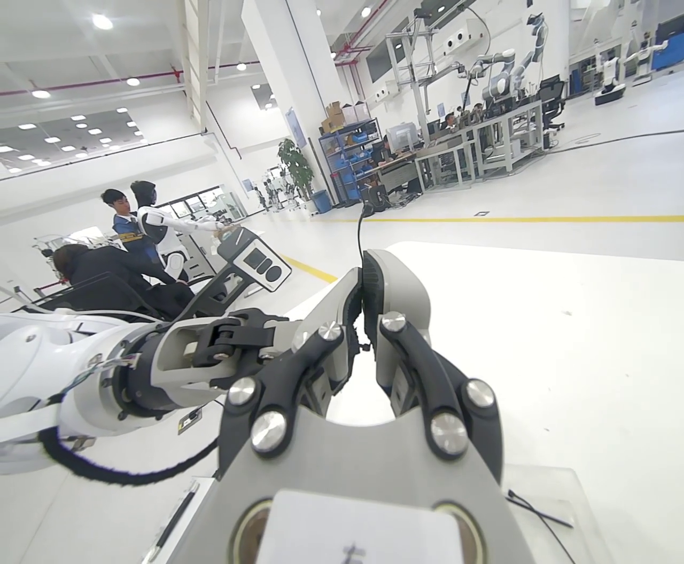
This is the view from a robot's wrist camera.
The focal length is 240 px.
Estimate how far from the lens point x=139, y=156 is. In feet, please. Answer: 18.9 ft
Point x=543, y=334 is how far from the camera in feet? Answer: 1.1 ft
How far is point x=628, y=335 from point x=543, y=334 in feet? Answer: 0.3 ft
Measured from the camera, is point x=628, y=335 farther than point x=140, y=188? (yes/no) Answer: no
